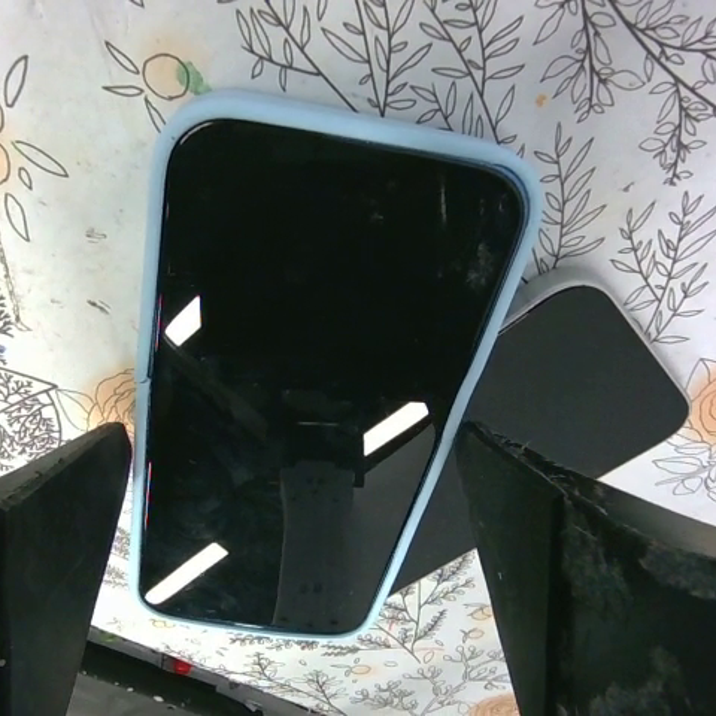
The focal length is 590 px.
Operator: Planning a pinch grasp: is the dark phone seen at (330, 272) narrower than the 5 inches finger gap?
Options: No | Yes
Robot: Yes
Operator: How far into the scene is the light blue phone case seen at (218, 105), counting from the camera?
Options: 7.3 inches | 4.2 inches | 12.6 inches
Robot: 4.2 inches
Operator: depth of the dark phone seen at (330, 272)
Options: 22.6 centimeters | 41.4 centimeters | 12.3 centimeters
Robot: 12.3 centimeters
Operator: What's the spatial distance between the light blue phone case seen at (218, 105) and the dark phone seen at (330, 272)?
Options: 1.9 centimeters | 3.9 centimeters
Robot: 3.9 centimeters
